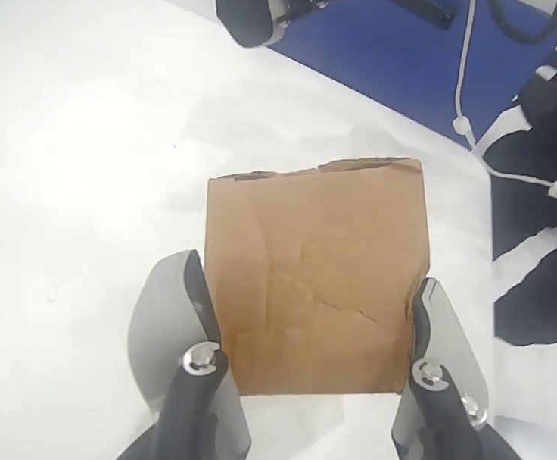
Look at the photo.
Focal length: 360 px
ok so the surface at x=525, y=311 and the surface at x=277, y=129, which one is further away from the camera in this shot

surface at x=525, y=311

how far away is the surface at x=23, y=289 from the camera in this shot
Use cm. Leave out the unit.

24.5

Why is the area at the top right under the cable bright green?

It isn't green; the area at the top right is blue.

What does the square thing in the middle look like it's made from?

It looks like it's made of cardboard.

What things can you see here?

I can see a brown square piece between two gripper fingers, a white surface, a blue area, a pale cable and some dark shapes at the edges.

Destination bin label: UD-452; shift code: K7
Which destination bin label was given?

The destination bin label is UD-452.

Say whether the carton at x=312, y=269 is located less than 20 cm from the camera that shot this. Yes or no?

Yes

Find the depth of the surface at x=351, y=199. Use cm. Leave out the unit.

13.2

